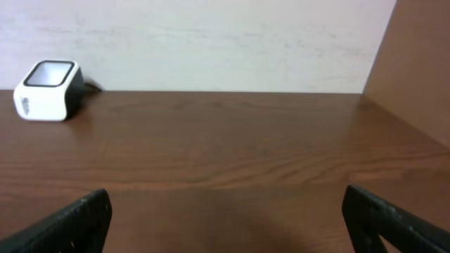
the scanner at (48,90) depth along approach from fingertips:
31.9 cm
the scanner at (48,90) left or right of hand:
left
